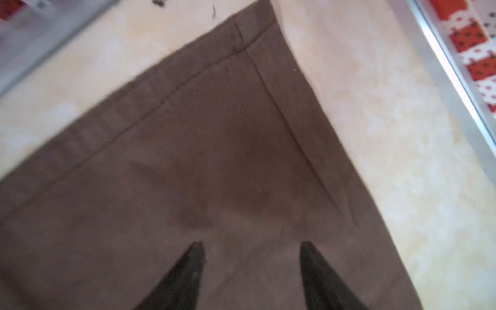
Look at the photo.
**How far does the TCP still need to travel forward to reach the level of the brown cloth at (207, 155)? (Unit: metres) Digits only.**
0.034

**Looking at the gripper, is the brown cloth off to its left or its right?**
left

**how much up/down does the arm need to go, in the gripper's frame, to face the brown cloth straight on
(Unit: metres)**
up 0.038

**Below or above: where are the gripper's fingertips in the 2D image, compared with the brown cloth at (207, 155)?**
below

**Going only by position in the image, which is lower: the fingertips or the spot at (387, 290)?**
the spot at (387, 290)

